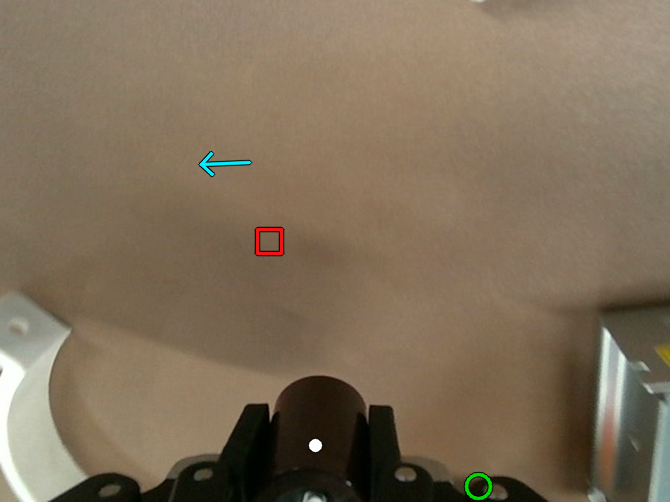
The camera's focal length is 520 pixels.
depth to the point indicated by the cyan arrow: 16.1 cm
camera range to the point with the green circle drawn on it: 11.0 cm
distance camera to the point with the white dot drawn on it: 12.9 cm
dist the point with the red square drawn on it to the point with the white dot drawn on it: 6.9 cm
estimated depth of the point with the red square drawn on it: 17.1 cm
